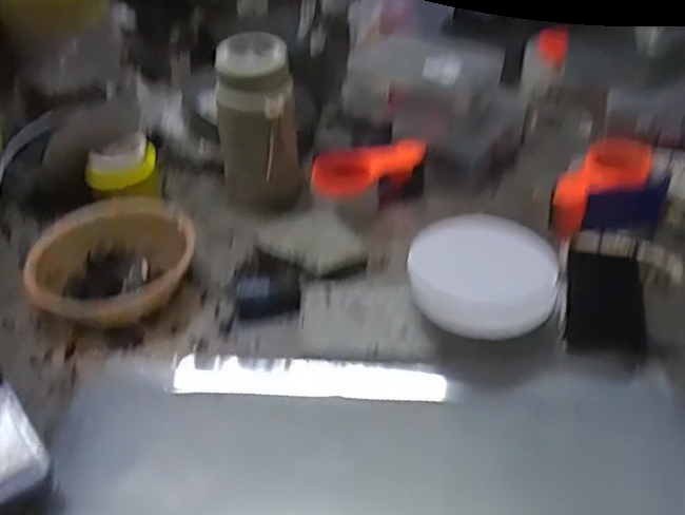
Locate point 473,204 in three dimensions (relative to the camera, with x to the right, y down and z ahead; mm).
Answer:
(176, -71, 957)

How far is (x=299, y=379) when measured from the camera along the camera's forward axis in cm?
70.9

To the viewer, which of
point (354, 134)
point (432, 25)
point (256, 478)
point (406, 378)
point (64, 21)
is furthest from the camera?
point (432, 25)

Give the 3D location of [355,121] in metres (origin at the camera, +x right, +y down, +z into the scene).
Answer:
(0.021, -0.214, 1.125)

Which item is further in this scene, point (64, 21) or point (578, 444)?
point (64, 21)

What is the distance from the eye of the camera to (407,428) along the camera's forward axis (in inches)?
26.27

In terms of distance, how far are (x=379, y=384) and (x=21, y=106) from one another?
2.246 feet

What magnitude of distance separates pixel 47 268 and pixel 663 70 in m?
0.92

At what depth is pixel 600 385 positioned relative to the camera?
68.3cm

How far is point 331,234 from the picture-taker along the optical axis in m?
0.85

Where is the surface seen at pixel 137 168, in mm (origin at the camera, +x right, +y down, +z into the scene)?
(-279, -121, 972)

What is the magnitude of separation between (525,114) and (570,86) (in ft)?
0.59

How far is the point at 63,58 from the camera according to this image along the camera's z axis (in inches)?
37.16

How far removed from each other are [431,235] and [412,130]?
0.27 metres

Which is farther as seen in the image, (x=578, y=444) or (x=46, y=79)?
(x=46, y=79)

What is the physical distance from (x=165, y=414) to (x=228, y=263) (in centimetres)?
23.8

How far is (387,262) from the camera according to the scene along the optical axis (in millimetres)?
878

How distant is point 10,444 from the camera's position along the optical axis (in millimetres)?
597

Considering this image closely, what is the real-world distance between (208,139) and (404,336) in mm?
468

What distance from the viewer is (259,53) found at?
87.7cm

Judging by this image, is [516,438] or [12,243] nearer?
[516,438]

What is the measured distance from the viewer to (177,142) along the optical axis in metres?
1.05

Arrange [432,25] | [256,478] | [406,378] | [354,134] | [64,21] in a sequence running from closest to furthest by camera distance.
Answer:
[256,478] → [406,378] → [64,21] → [354,134] → [432,25]
